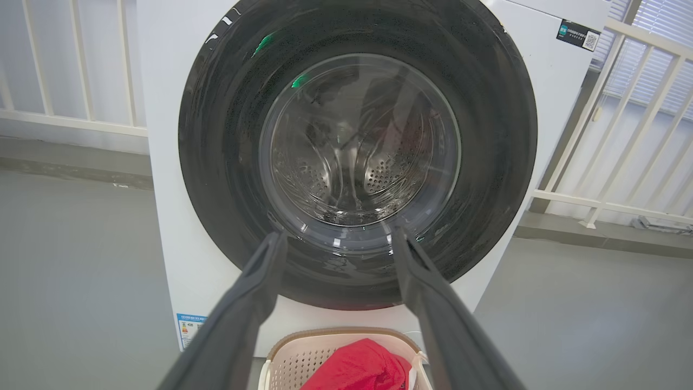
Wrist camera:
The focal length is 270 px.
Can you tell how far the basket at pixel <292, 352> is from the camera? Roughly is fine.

About 45 centimeters.

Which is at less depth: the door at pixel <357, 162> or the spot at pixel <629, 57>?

The door at pixel <357, 162>.

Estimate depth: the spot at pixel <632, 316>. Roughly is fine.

About 86 centimeters.

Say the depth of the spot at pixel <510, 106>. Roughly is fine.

About 32 centimeters.

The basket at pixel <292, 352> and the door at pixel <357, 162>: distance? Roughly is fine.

About 35 centimeters.

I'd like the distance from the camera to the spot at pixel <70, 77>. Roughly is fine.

About 90 centimeters.

